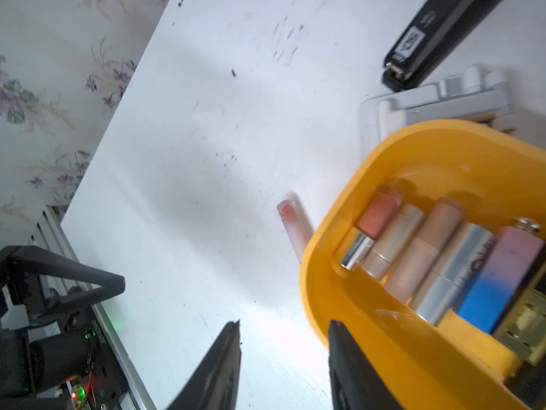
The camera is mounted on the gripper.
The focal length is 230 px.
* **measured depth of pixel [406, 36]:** 18.5 cm
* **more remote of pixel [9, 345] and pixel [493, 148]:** pixel [9, 345]
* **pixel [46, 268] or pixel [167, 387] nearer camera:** pixel [46, 268]
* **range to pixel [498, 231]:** 16.7 cm
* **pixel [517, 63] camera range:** 18.0 cm
